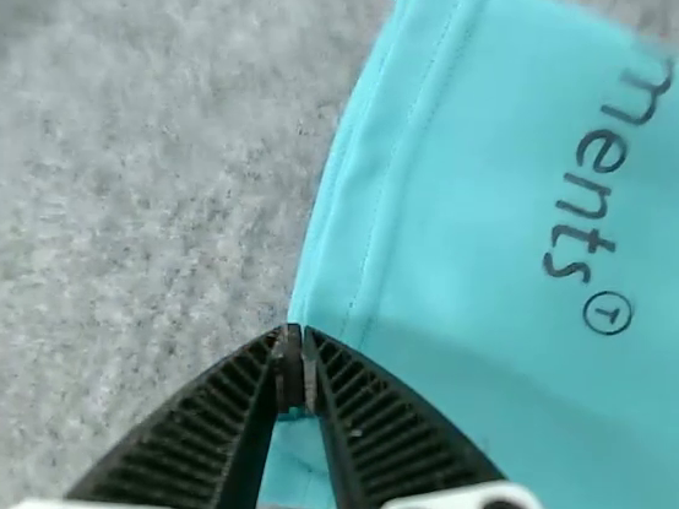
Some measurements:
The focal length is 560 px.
The spot at (417, 404) or the spot at (70, 226): which one is farther away from the camera?
a: the spot at (417, 404)
b: the spot at (70, 226)
Answer: b: the spot at (70, 226)
In three-dimensional space, how far apart are the spot at (417, 404) and the spot at (36, 0)?
a: 15.0 centimeters
b: 8.8 centimeters
c: 5.2 centimeters
Answer: a: 15.0 centimeters
need distance the spot at (590, 171) to the spot at (657, 324)
a: 4.2 centimeters
b: 2.3 centimeters
Answer: a: 4.2 centimeters
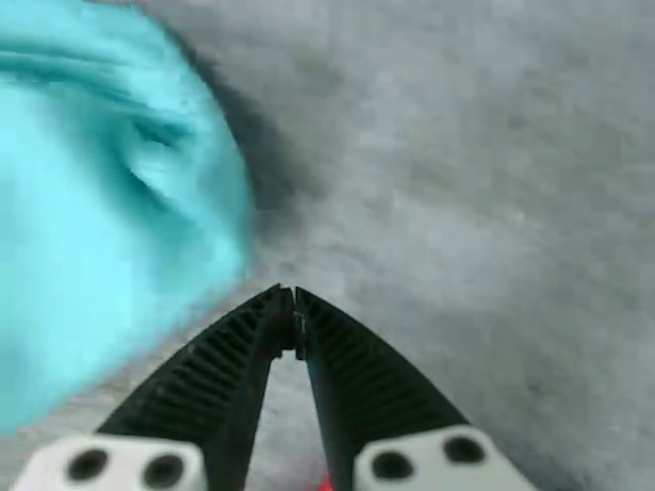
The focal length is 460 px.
The spot at (331, 341) or the spot at (259, 465): which one is farther away from the camera?
a: the spot at (331, 341)
b: the spot at (259, 465)
Answer: b: the spot at (259, 465)
In three-dimensional space, how far apart are the spot at (219, 472) and the spot at (388, 125)?
a: 10.4 centimeters
b: 3.7 centimeters
c: 6.2 centimeters
Answer: a: 10.4 centimeters
need distance the spot at (499, 317) to the spot at (605, 158)
a: 6.7 centimeters
b: 14.0 centimeters
Answer: a: 6.7 centimeters
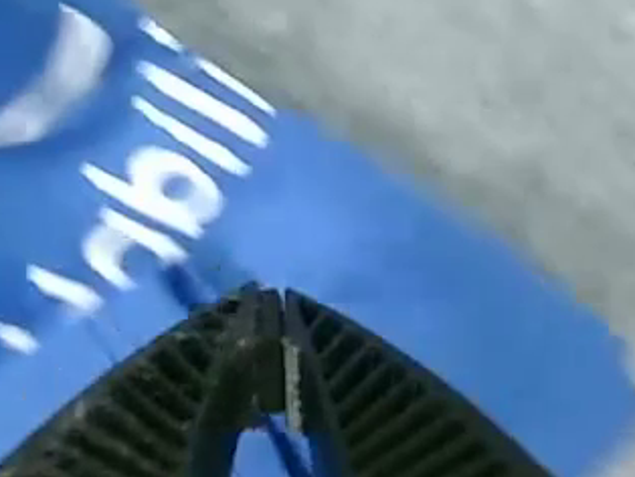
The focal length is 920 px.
The spot at (460, 417) or the spot at (215, 15): which one is farther away from the camera?
a: the spot at (460, 417)
b: the spot at (215, 15)
Answer: b: the spot at (215, 15)
In three-dimensional space, how far apart are the spot at (460, 417) and the spot at (312, 29)?
a: 9.8 centimeters
b: 6.3 centimeters
c: 4.1 centimeters
Answer: a: 9.8 centimeters
need distance the spot at (334, 469) to the spot at (492, 170)
a: 16.2 centimeters
b: 9.5 centimeters
Answer: b: 9.5 centimeters
